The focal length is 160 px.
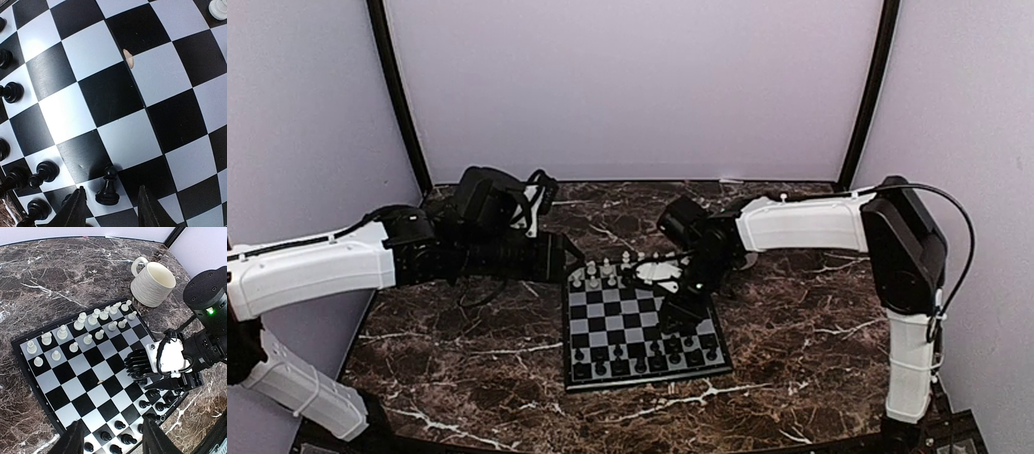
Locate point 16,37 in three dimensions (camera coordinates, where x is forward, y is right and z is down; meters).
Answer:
(0.102, -0.075, -0.059)

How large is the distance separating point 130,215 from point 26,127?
0.100 metres

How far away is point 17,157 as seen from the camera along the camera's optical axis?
0.358ft

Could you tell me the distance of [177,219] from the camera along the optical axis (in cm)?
10.0

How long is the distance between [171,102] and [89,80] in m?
0.052

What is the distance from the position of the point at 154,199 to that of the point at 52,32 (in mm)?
123

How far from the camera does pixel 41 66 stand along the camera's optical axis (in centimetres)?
10.1

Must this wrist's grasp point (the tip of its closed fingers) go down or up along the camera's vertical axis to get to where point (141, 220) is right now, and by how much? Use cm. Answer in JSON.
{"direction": "down", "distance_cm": 1.7}

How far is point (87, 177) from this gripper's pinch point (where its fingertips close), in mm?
21

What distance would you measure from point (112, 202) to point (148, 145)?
0.043 metres

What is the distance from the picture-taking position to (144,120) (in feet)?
0.316

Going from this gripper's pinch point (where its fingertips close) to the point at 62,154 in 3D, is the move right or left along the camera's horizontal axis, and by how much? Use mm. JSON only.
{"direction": "left", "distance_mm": 34}

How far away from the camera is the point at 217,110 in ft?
0.296

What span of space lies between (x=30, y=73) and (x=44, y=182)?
81 millimetres

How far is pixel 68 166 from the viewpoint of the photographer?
0.342ft

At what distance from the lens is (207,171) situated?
9.4 centimetres

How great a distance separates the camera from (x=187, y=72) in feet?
0.298

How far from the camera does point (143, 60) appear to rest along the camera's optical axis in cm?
9.3

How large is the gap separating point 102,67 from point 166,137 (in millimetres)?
58

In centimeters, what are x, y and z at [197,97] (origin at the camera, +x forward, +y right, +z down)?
(9.1, 5.2, -1.0)

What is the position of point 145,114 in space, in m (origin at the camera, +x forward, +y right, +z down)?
(0.096, 0.019, 0.001)

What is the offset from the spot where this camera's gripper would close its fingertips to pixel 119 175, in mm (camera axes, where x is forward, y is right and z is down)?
(8, 5, -11)
